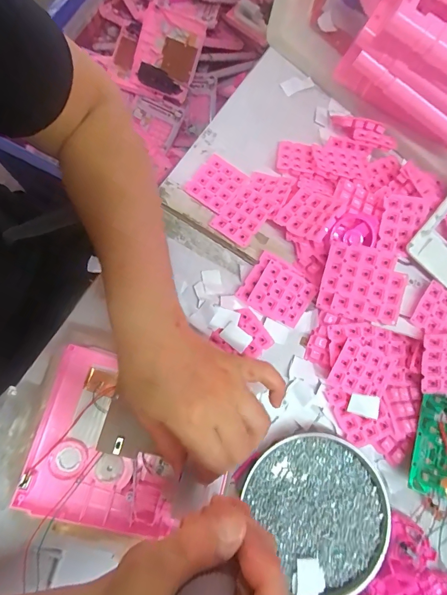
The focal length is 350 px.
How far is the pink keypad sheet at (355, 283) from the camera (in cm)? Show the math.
Opposite edges: (323, 273), (403, 293)
True size ≈ 7.9 cm
Size in the image = √((403 − 323)² + (293 − 273)²) = 82 px
Depth = focal length × true size / size in the image = 350 × 7.9 / 82 = 33.7 cm
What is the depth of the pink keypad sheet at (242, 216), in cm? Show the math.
Opposite edges: (260, 192), (226, 238)
True size ≈ 6.1 cm
Size in the image = √((260 − 226)² + (238 − 192)²) = 57 px
Depth = focal length × true size / size in the image = 350 × 6.1 / 57 = 37.5 cm
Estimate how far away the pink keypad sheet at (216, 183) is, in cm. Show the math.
Opposite edges: (231, 164), (198, 202)
True size ≈ 5.5 cm
Size in the image = √((231 − 198)² + (202 − 164)²) = 50 px
Depth = focal length × true size / size in the image = 350 × 5.5 / 50 = 38.5 cm
